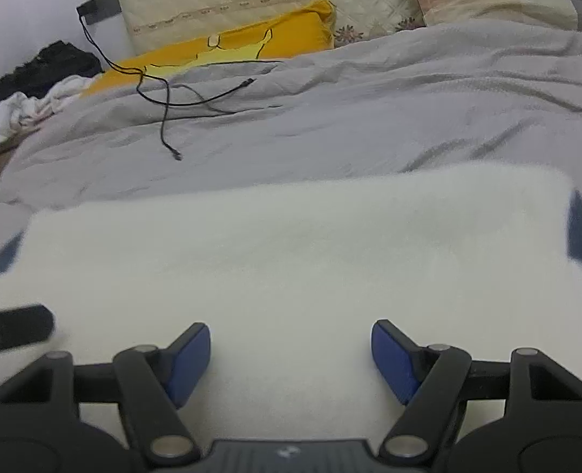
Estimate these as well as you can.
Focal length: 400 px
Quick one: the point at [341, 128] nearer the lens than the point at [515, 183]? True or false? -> False.
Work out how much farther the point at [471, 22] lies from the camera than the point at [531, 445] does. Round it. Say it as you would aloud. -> Sixty-one centimetres.
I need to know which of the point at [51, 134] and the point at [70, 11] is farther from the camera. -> The point at [70, 11].
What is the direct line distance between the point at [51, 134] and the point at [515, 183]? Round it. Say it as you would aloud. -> Eighty-three centimetres.
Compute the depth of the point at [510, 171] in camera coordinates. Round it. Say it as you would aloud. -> Twenty-six centimetres.
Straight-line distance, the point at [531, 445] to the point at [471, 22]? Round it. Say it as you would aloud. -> Eighty-three centimetres.
